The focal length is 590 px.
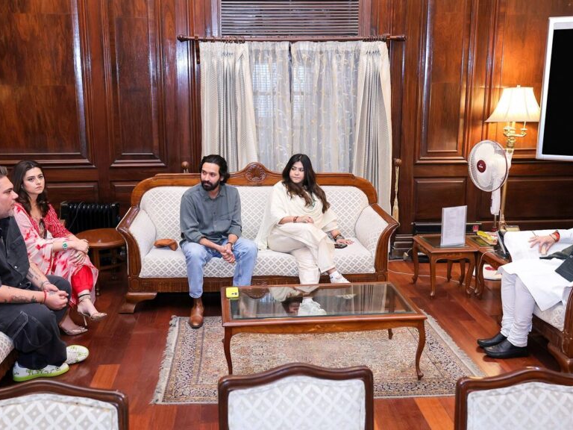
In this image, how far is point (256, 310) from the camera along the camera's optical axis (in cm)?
319

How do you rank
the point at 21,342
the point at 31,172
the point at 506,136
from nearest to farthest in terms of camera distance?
the point at 21,342 < the point at 31,172 < the point at 506,136

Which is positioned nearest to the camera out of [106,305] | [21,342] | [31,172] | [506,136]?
[21,342]

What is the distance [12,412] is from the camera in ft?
4.98

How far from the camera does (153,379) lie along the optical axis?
10.7 ft

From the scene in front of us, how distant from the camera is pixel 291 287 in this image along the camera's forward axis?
11.8 ft

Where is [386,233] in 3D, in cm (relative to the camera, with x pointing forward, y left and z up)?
(422, -71, -13)

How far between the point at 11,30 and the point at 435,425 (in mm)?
4593

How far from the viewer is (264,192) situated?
15.7ft

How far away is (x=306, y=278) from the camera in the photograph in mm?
4162

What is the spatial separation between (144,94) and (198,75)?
1.67ft

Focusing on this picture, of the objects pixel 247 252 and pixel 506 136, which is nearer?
pixel 247 252

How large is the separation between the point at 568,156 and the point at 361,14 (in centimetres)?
216

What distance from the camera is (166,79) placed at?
5.28 meters

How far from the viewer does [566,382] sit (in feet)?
5.12

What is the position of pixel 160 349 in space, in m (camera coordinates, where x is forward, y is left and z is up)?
(3.67, 0.77, -0.82)

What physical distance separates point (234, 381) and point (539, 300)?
92.0 inches

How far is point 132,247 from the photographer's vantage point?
418cm

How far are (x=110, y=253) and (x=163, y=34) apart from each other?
195 centimetres

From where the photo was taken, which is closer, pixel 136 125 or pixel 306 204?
pixel 306 204

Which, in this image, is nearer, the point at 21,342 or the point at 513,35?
the point at 21,342

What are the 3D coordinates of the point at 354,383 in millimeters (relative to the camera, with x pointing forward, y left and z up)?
(1601, -184, -454)

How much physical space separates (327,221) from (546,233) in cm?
156
